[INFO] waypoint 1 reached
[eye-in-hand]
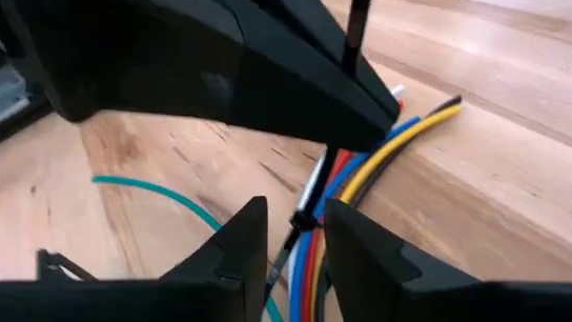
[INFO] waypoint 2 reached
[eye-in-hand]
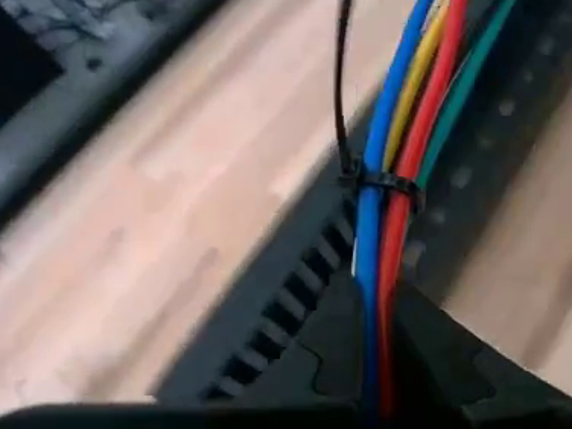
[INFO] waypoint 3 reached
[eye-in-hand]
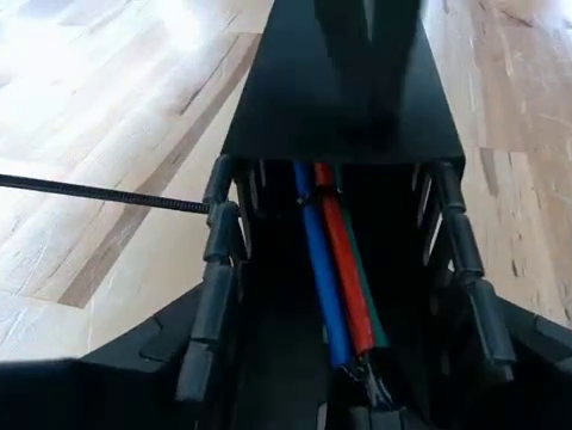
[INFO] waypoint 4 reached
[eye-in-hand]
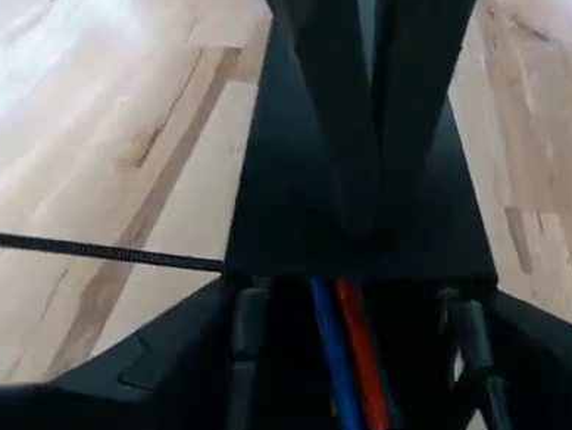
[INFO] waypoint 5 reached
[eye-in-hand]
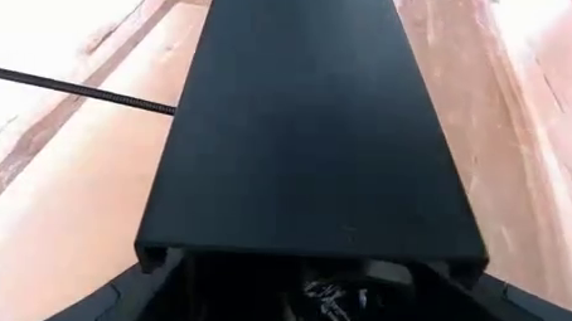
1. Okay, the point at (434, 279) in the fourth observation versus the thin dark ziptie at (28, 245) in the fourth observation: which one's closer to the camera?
The point at (434, 279) in the fourth observation.
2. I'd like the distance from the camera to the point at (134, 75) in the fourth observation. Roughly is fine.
Roughly 24 centimeters.
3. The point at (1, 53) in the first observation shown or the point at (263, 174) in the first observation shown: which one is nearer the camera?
The point at (1, 53) in the first observation shown.
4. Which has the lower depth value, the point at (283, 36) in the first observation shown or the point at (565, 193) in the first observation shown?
The point at (283, 36) in the first observation shown.
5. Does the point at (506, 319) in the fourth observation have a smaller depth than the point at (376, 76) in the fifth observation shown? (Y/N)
Y.
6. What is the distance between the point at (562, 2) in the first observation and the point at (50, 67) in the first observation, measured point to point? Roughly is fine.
Roughly 32 centimeters.
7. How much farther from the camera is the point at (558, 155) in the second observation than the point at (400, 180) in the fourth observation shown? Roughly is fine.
14 centimeters.
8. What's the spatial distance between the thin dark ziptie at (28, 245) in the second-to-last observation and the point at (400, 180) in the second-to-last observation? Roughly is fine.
Roughly 13 centimeters.
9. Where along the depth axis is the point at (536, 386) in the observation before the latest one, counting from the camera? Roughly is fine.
Roughly 7 centimeters.
